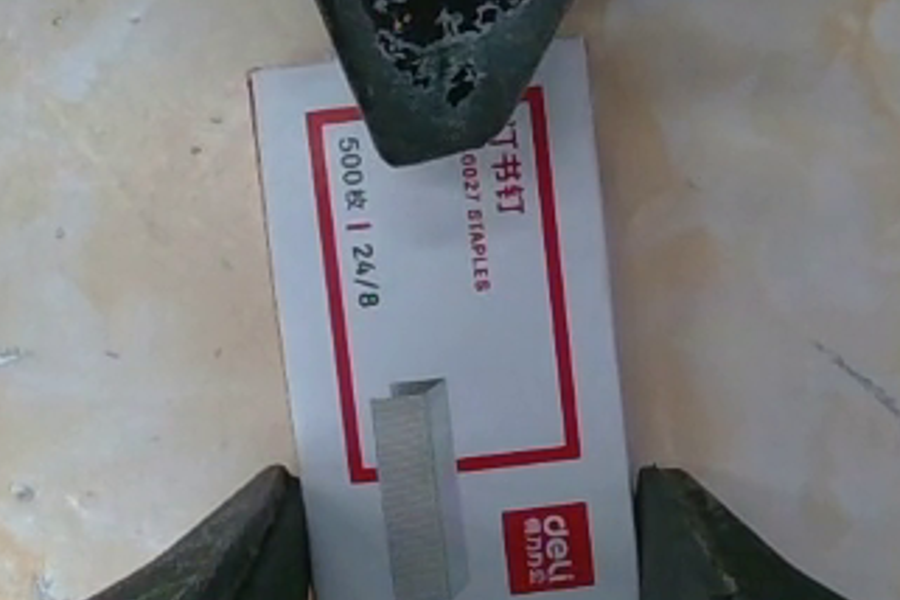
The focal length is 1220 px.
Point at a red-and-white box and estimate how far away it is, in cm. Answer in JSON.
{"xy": [438, 259], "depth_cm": 14.1}
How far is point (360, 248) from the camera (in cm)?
14.1
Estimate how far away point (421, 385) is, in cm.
14.2
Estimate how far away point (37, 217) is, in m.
0.15
